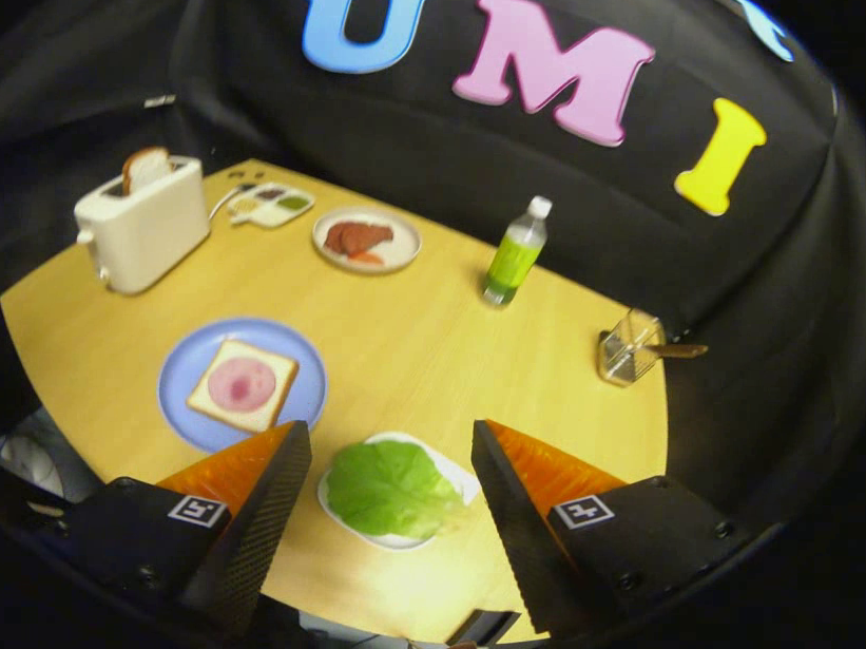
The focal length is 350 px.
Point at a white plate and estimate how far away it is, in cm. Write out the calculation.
Position in the image: (404, 232)
Edge pixels: (312, 241), (421, 241)
Span in pixels = 421 - 312 = 109 px
Actual span ≈ 20.3 cm
Depth = focal length × actual span / span in pixels = 350 × 20.3 / 109 = 65.2 cm
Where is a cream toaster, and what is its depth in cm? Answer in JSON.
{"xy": [142, 228], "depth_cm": 39.0}
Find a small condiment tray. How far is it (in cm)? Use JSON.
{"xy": [273, 204], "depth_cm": 69.8}
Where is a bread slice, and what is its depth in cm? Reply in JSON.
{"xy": [257, 420], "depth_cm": 31.1}
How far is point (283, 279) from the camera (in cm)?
52.6
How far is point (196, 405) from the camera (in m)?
0.300
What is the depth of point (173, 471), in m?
0.247
